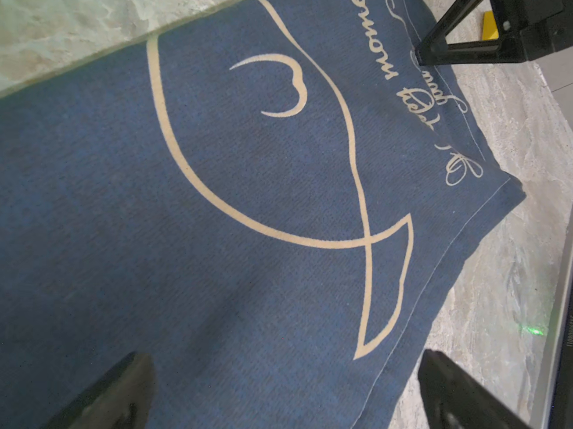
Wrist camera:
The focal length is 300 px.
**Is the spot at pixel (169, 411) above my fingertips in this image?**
No

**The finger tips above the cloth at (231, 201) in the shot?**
No

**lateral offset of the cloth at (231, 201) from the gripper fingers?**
Left 0.030 m

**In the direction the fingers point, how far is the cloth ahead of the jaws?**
0.062 m

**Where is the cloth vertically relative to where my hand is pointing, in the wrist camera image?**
Up 0.017 m

